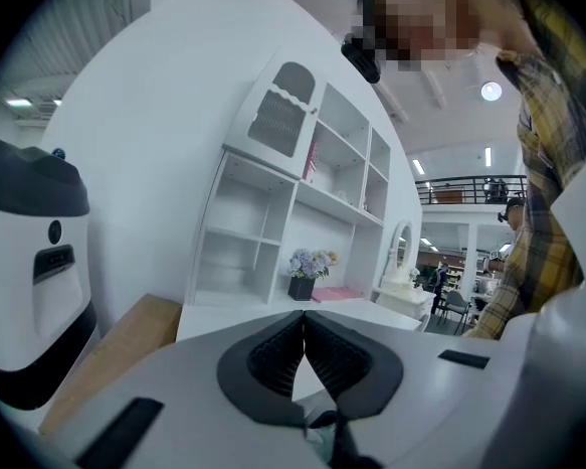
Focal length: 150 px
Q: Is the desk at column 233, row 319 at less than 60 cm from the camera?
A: Yes
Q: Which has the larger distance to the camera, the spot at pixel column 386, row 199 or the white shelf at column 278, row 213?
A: The farther one is the spot at pixel column 386, row 199.
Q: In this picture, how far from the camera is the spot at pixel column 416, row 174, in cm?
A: It's 441.8 cm away.
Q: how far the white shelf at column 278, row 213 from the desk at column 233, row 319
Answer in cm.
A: Straight line: 41.9 cm.
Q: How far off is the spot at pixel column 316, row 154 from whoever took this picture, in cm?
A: 69.1 cm or so.
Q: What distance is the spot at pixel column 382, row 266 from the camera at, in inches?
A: 55.7 in.
